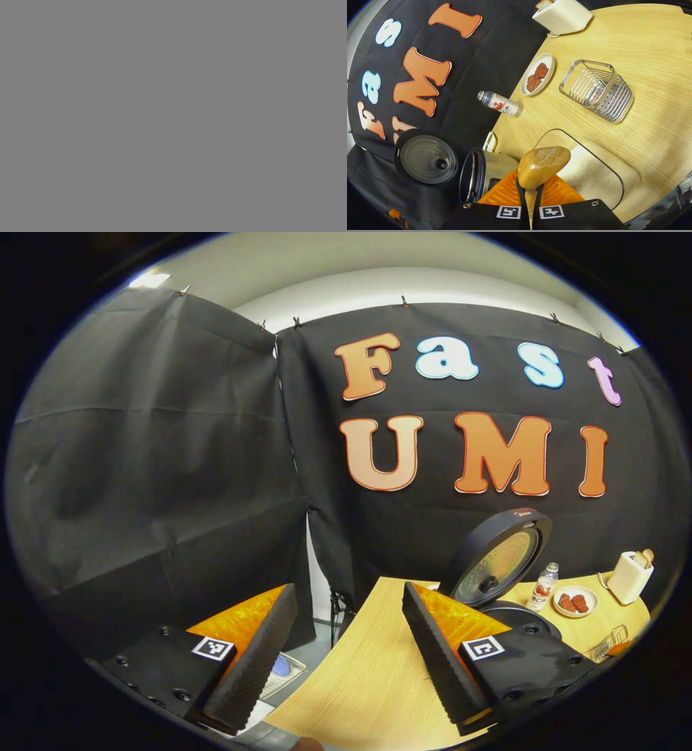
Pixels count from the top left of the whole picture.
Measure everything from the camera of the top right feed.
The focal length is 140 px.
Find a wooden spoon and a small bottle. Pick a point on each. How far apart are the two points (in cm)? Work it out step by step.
Wooden spoon: at (543, 165), depth ≈ 9.0 cm
Small bottle: at (500, 103), depth ≈ 54.0 cm
Difference across the image ≈ 13.2 cm
Depth difference = 54.0 - 9.0 = 45.0 cm
Distance = √(difference across the image² + depth difference²) = √(13.2² + 45.0²) = 46.9 cm
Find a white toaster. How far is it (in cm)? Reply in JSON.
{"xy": [561, 14], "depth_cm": 36.9}
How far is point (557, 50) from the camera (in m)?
0.562
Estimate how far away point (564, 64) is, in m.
0.476
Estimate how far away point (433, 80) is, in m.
0.626
